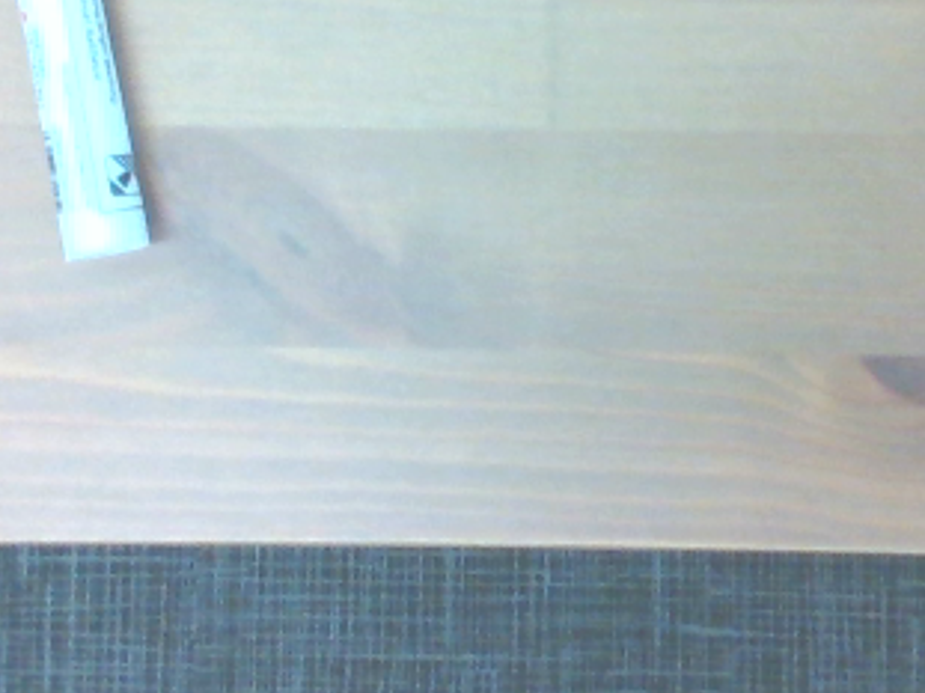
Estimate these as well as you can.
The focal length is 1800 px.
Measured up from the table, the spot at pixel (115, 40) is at 0.000 m.
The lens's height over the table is 0.382 m.
